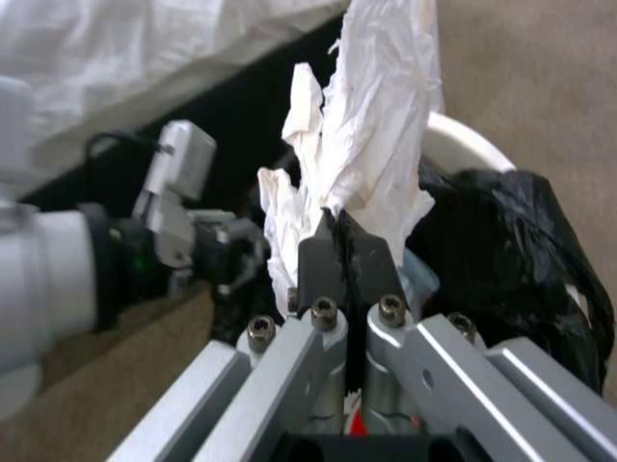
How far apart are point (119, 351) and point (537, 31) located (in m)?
1.31

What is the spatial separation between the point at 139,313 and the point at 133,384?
0.13m

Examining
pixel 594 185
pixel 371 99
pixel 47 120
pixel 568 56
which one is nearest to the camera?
pixel 371 99

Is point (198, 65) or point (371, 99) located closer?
point (371, 99)

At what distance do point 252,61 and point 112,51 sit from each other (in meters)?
0.21

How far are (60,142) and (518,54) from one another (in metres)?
1.08

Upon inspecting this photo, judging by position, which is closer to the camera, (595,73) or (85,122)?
(85,122)

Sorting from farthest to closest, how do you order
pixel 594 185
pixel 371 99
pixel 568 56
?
pixel 568 56 → pixel 594 185 → pixel 371 99

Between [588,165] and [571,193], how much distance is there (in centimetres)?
7.2

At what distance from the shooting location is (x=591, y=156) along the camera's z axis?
66.5 centimetres

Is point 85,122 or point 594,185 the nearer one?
point 85,122

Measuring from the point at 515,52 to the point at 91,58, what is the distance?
102.7 centimetres

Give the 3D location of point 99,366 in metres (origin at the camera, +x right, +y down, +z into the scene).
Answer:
(-0.493, 0.241, 0.732)

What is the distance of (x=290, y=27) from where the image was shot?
51.8 centimetres

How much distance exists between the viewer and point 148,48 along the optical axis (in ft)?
1.52

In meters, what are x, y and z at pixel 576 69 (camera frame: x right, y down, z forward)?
(0.681, -0.309, 0.801)

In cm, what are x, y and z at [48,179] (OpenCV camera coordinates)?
(-39.1, -5.7, 46.6)

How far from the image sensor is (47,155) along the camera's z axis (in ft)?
1.47

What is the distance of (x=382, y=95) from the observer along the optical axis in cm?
14.8

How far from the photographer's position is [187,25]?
47.1 centimetres

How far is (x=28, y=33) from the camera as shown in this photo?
1.342 ft

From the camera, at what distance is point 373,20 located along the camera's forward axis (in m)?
0.15

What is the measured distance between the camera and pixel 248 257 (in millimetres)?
294
